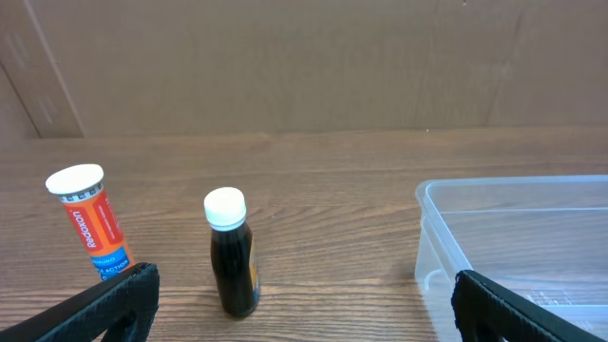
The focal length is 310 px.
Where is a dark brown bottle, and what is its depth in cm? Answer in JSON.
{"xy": [233, 251], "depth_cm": 22.9}
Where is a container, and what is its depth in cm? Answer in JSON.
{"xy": [514, 228], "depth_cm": 28.9}
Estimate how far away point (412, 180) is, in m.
0.46
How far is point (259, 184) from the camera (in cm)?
45.3
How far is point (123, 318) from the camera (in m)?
0.08
